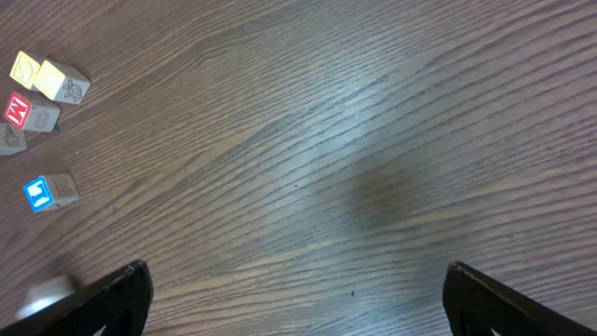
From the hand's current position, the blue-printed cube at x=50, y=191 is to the left.
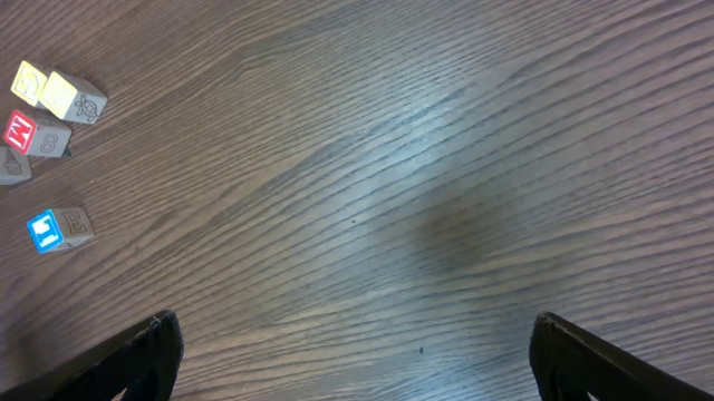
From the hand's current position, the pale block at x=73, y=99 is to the left.
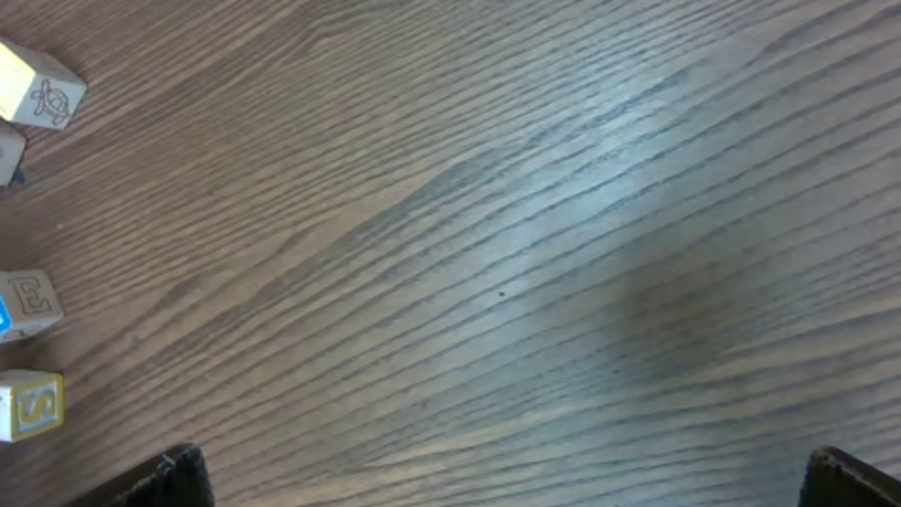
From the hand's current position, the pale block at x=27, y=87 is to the left.
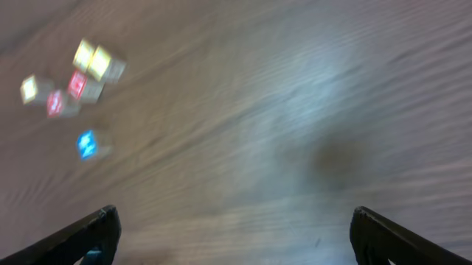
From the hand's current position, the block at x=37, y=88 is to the left.
